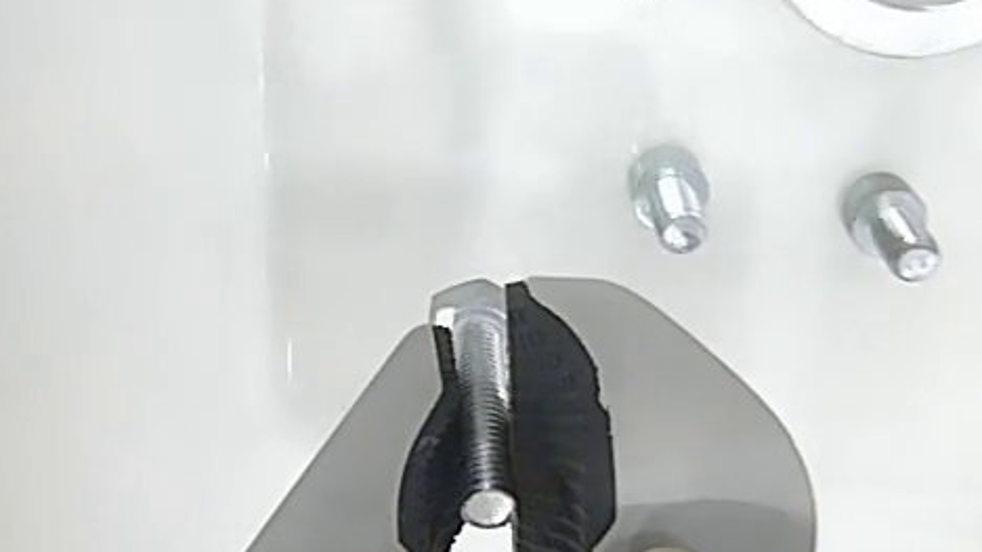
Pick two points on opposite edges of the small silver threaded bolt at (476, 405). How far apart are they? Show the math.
Real size ≈ 2.9 cm
Opposite edges: (466, 284), (487, 527)
Apparent size = √((487 - 466)² + (527 - 284)²) = 244 px
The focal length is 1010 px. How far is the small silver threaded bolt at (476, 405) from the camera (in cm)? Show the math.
Distance = focal length · real size / apparent size = 1010 · 2.9 / 244 = 12.0 cm
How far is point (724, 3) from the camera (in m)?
0.15
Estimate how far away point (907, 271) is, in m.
0.16
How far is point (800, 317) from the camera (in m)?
0.18
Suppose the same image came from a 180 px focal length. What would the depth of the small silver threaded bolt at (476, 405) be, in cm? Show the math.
Distance = focal length · real size / apparent size = 180 · 2.9 / 244 = 2.1 cm
